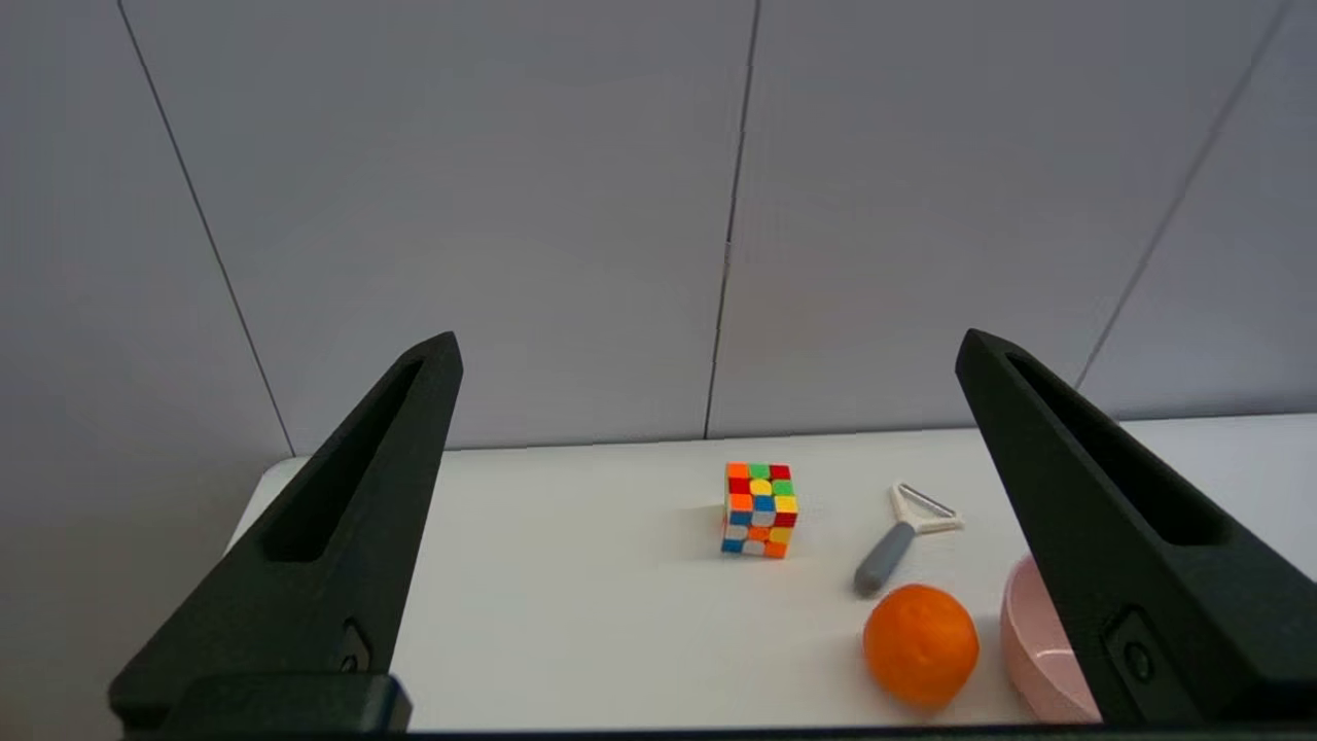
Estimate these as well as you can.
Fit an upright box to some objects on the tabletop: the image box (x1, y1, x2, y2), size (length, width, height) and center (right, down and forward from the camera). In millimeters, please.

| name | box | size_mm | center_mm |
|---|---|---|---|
| orange fruit | [862, 585, 980, 712] | [67, 55, 75] | [177, 201, 455] |
| colorful rubik's cube | [721, 462, 797, 559] | [56, 56, 57] | [85, 122, 573] |

